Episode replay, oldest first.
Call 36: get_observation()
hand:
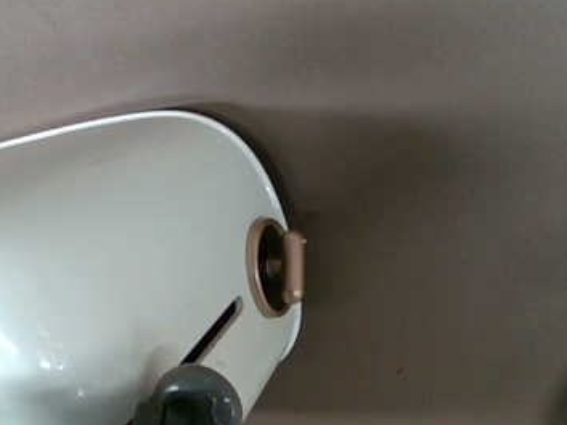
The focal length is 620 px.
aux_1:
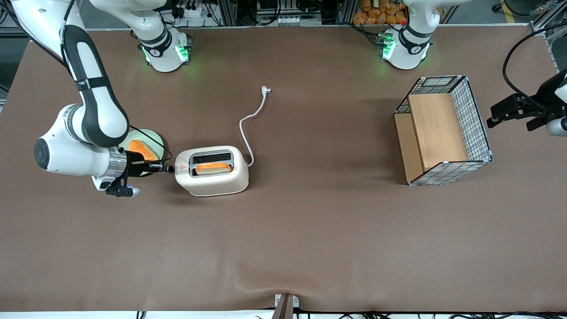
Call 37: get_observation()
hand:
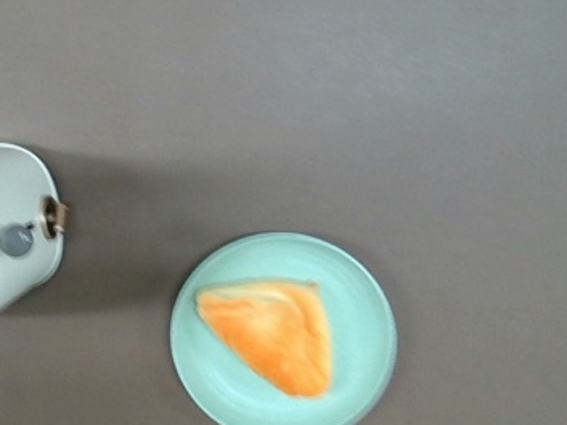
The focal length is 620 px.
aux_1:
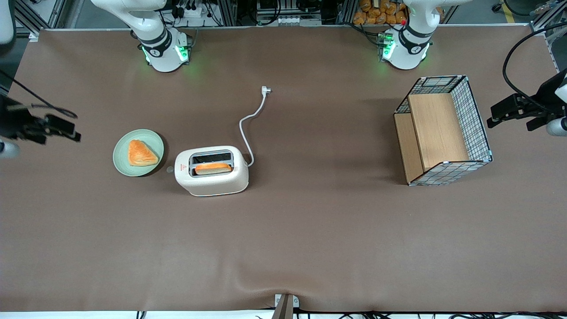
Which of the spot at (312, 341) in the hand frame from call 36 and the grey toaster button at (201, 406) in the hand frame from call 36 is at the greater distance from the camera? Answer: spot at (312, 341) in the hand frame from call 36
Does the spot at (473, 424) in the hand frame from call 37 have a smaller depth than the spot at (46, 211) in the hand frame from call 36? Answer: no
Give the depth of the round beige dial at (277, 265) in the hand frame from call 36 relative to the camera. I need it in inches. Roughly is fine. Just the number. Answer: 10
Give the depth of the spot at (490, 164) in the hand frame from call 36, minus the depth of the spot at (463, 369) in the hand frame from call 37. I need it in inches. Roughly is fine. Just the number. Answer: -14
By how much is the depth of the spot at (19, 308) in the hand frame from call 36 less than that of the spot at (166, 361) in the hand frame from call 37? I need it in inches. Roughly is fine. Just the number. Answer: 17
